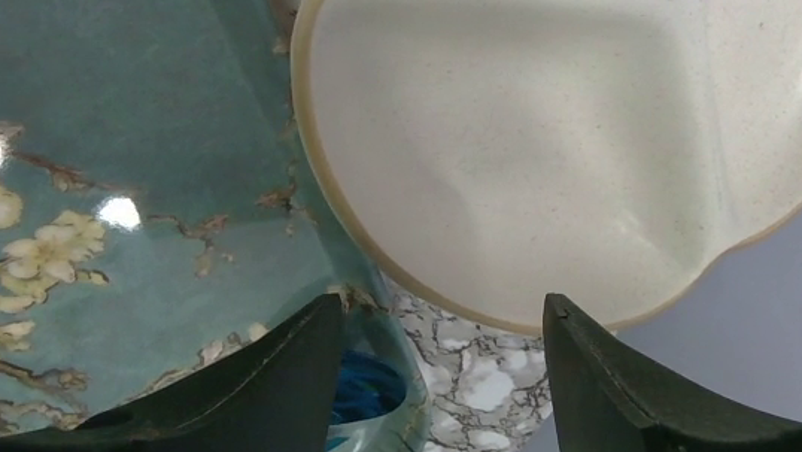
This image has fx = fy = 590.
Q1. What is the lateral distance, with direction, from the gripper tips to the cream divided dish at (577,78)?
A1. Right: 0.040 metres

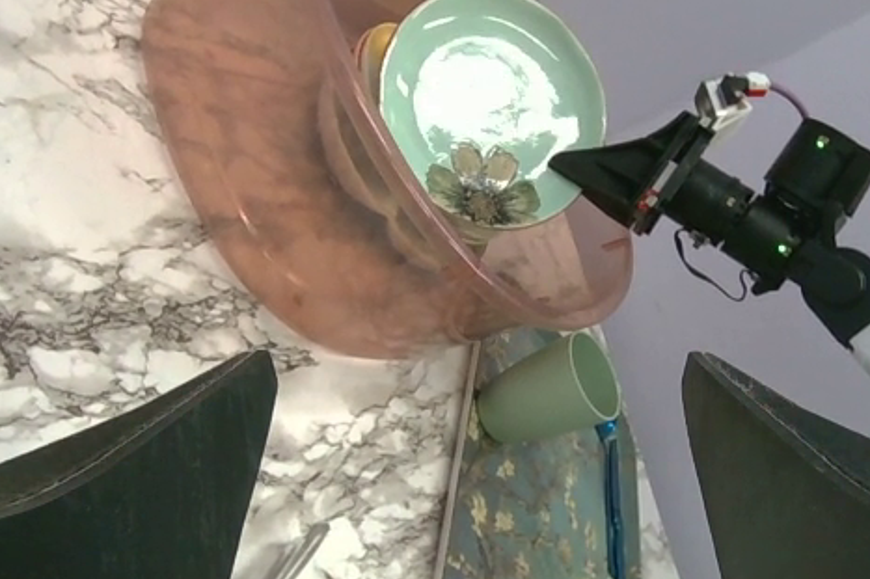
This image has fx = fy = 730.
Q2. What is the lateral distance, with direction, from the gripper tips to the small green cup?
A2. Right: 0.050 metres

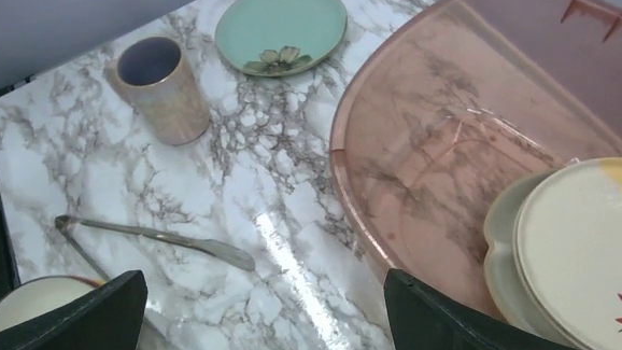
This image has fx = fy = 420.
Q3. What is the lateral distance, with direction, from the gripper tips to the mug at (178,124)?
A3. Left: 0.124 metres

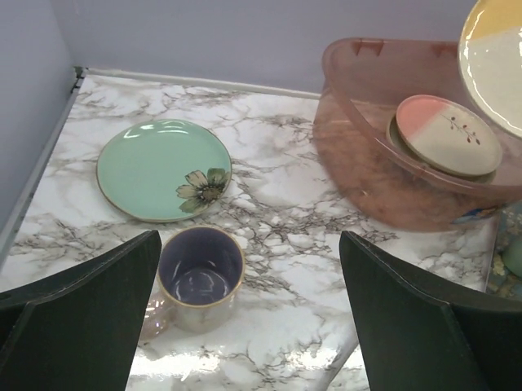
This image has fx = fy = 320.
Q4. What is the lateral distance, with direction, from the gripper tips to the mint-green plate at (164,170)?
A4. Left: 0.148 metres

